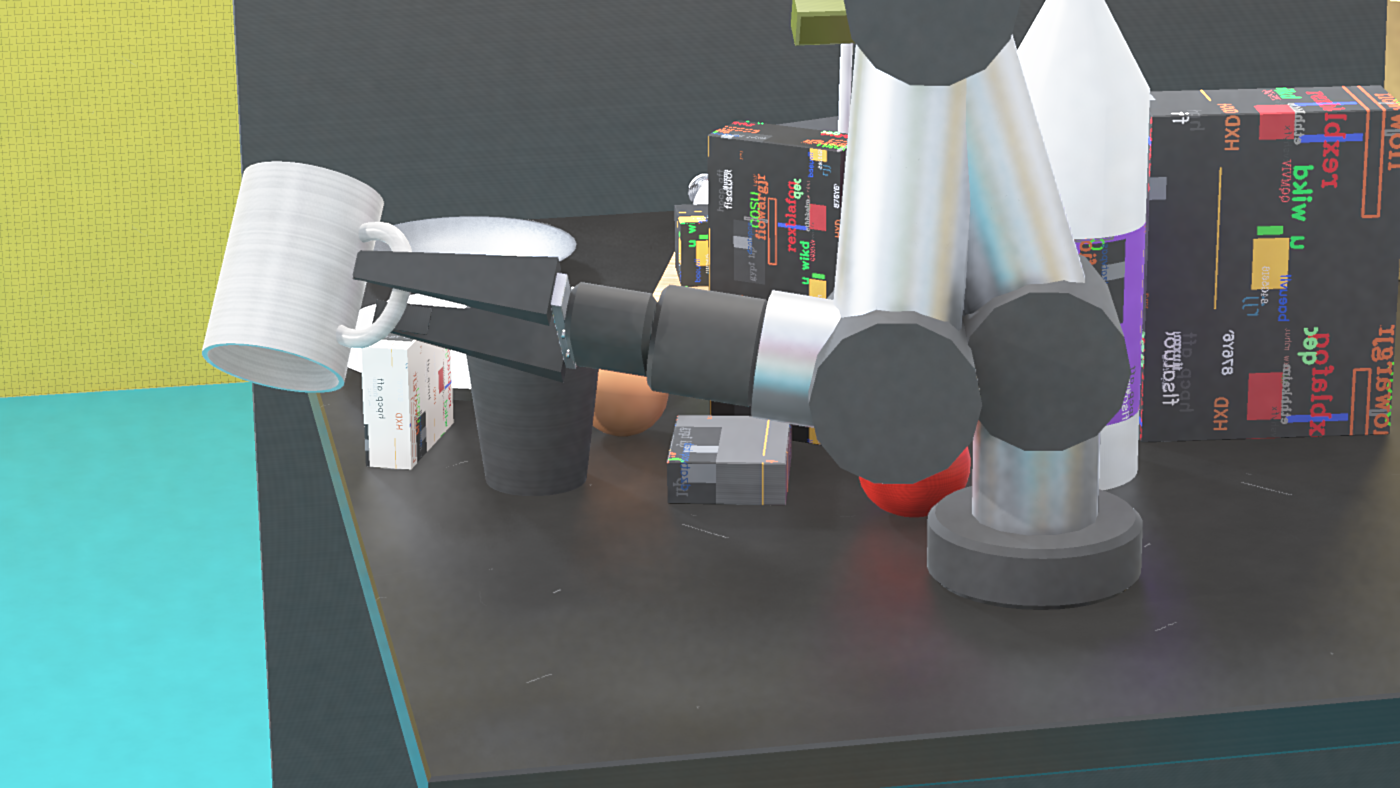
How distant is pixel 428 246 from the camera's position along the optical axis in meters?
2.55

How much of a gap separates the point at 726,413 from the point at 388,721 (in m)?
0.83

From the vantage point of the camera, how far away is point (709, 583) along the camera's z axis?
194.6cm

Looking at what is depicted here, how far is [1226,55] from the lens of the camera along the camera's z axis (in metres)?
2.88

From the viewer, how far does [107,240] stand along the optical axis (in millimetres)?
4753

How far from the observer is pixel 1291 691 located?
1798 mm

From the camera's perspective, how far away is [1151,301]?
6.999 ft

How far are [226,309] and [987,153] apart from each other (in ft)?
1.35

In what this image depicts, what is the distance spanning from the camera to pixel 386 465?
212.7cm

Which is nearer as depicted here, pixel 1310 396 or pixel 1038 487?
pixel 1038 487

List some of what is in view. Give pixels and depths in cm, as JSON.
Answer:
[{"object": "box", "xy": [404, 400], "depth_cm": 211.1}]

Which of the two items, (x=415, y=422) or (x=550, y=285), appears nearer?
(x=550, y=285)

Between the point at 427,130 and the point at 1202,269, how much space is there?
838mm

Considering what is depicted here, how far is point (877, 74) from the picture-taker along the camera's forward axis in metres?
1.84

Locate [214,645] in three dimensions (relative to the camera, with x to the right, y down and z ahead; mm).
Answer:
(-542, 281, 3956)

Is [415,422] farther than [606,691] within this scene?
Yes

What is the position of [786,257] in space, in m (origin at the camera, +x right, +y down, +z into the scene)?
(0.052, -0.082, 2.135)

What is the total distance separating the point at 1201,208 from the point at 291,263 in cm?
57.1
